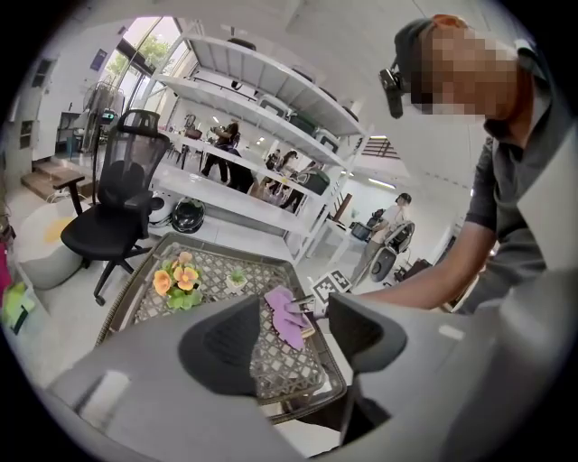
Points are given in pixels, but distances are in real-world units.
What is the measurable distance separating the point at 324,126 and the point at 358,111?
1.955 feet

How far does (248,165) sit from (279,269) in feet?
2.76

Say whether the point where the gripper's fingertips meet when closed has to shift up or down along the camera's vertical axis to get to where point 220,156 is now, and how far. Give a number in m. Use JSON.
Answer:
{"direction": "up", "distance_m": 0.622}

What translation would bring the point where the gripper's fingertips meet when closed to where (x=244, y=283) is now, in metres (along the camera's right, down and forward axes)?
(-0.165, 0.130, 0.319)

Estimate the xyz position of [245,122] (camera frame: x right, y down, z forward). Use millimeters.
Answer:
(-506, -1202, 1238)

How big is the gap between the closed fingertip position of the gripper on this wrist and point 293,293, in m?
0.51

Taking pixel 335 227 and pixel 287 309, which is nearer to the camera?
pixel 287 309

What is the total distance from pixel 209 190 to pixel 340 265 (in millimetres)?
2573

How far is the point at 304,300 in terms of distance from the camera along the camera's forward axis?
0.35 m

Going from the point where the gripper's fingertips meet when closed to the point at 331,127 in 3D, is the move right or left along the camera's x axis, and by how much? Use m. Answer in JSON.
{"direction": "right", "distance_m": 0.501}

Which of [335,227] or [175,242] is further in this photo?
[335,227]

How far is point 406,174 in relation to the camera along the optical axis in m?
3.01

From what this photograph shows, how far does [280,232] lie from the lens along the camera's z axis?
2.15 metres

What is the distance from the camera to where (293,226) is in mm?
1487

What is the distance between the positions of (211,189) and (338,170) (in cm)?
145.6

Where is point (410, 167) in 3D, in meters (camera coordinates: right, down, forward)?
(2.799, -1.466, 2.396)

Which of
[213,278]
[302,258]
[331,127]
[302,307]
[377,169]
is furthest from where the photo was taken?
[377,169]

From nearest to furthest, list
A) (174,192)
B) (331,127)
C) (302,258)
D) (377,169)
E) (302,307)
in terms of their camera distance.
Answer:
(302,307) → (174,192) → (331,127) → (302,258) → (377,169)

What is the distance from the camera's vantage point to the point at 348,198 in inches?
177.93

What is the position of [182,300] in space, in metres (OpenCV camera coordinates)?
(-0.236, 0.156, 0.231)

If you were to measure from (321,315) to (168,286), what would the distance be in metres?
0.35

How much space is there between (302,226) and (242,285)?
127.2cm

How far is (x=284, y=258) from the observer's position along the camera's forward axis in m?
1.64

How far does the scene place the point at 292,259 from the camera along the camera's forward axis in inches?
67.02

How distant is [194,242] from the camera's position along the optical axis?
53.0 centimetres

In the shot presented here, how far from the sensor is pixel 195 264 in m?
0.44

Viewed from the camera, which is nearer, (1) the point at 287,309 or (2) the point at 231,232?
(1) the point at 287,309
